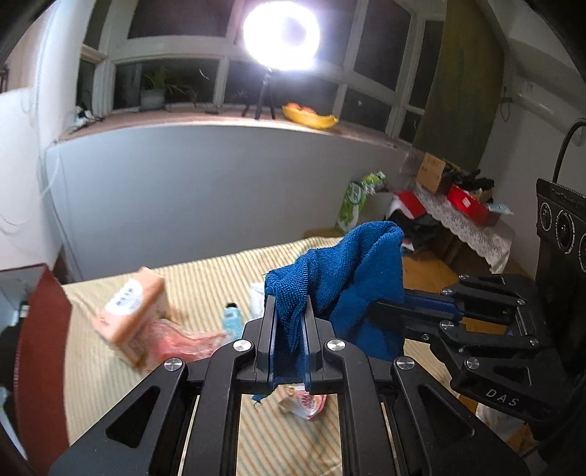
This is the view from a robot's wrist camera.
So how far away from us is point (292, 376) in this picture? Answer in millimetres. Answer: Roughly 106 millimetres.
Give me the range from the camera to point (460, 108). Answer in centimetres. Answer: The camera is 76.8 centimetres from point (460, 108).
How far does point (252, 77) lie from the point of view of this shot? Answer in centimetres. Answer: About 108.1 centimetres.
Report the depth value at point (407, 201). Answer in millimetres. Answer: It's 961 millimetres away.
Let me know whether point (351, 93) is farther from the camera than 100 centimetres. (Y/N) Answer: Y
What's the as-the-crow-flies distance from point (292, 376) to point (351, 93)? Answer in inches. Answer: roughly 73.6 inches
